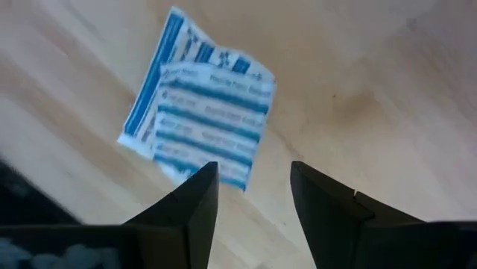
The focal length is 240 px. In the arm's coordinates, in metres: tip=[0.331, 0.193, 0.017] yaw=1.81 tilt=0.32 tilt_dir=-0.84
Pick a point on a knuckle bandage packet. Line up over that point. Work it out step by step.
Knuckle bandage packet: pixel (194, 124)
Spot straight below the gripper: (269, 148)
Gap right in the picture ≈ -0.038 m
Gap up in the picture ≈ 0.011 m
Picture right, in the arm's axes = (cos(yaw), sin(yaw)) = (cos(1.81), sin(1.81)) = (-0.237, 0.972)
Picture up, in the arm's axes = (-sin(yaw), cos(yaw)) = (-0.972, -0.237)
Move = gap right × picture right + gap up × picture up = -0.038 × (-0.237, 0.972) + 0.011 × (-0.972, -0.237) = (-0.002, -0.040) m
Goal = tip + move = (0.331, 0.193) + (-0.002, -0.040) = (0.329, 0.153) m
Length of the move = √((-0.002)² + (-0.040)²) = 0.040 m
Lined up before the move (within 0.02 m)? 0.040 ≥ 0.02, so no
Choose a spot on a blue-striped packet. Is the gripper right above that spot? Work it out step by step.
Blue-striped packet: pixel (214, 101)
Spot straight below the gripper: (269, 148)
Gap right in the picture ≈ -0.028 m
Gap up in the picture ≈ 0.025 m
Picture right, in the arm's axes = (cos(yaw), sin(yaw)) = (cos(1.81), sin(1.81)) = (-0.237, 0.972)
Picture up, in the arm's axes = (-sin(yaw), cos(yaw)) = (-0.972, -0.237)
Move = gap right × picture right + gap up × picture up = -0.028 × (-0.237, 0.972) + 0.025 × (-0.972, -0.237) = (-0.018, -0.033) m
Goal = tip + move = (0.331, 0.193) + (-0.018, -0.033) = (0.313, 0.160) m
Length of the move = √((-0.018)² + (-0.033)²) = 0.038 m
Lined up (within 0.02 m)? 0.038 ≥ 0.02, so no
